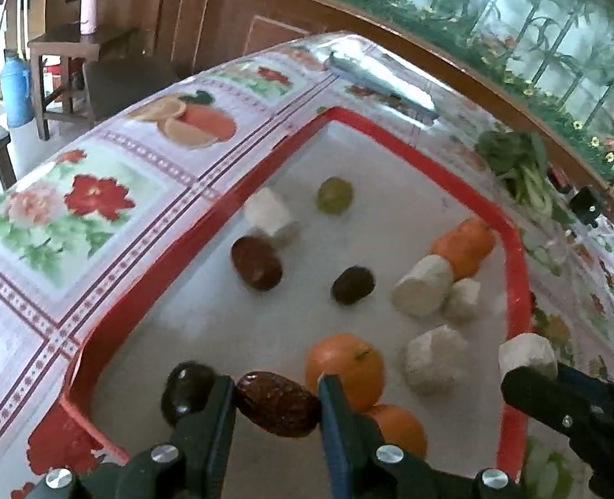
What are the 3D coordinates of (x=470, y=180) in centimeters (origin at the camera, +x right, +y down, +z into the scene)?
(18.9, -8.3, 37.5)

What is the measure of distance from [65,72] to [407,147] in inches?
60.39

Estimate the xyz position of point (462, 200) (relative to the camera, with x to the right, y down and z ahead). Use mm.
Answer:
(141, -47, 299)

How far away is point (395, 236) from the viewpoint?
0.251 m

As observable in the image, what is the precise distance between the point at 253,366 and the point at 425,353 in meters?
0.083

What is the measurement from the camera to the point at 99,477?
2.39 inches

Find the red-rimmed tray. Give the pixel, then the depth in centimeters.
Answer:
(515, 266), 25.9 centimeters

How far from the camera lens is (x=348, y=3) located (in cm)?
106.6

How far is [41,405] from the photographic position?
0.105m

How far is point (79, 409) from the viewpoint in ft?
0.309

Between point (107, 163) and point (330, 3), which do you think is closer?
point (107, 163)

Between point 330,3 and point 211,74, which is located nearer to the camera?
point 211,74

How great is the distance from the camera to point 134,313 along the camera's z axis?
0.133 m

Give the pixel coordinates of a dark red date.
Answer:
[278, 403]

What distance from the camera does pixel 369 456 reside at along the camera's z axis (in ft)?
0.240

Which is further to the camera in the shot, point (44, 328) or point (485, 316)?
point (485, 316)

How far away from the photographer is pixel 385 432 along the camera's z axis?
0.123 m

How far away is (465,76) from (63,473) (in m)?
1.385

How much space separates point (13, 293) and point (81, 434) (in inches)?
2.96
